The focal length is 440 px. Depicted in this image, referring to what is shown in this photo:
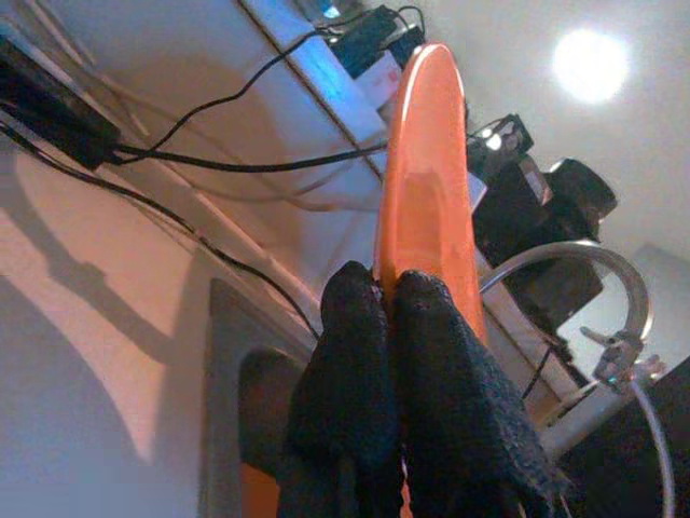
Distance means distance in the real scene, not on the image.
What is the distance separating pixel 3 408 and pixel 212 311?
8.24 inches

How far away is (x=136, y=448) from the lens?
21.7 centimetres

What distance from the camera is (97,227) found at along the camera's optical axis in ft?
1.066

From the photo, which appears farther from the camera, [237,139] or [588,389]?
[588,389]

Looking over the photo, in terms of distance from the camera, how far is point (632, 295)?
0.428 m

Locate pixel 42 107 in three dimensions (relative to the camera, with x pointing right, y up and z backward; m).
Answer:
(-0.238, 0.126, -0.335)

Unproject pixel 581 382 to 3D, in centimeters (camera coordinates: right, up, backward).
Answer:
(36.7, -17.9, -68.5)

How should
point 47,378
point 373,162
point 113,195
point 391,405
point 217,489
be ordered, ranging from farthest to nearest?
point 373,162
point 113,195
point 217,489
point 47,378
point 391,405

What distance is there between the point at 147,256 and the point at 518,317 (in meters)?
0.461

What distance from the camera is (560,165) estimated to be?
0.740 m

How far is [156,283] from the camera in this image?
341 millimetres

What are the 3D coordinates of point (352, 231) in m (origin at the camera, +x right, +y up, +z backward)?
(0.004, 0.044, -0.533)

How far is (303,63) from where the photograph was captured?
16.02 inches

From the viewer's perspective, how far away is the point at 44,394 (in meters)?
0.196

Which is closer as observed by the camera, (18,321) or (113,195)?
(18,321)

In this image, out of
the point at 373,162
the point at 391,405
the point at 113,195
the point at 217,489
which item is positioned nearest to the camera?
the point at 391,405

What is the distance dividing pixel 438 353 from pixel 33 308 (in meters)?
0.235

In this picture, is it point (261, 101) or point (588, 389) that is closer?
point (261, 101)

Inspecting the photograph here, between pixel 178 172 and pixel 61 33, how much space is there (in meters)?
0.145

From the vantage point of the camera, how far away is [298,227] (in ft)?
1.682

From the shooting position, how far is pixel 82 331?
0.240 m

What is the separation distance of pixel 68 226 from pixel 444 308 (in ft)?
0.993

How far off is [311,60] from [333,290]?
1.243ft
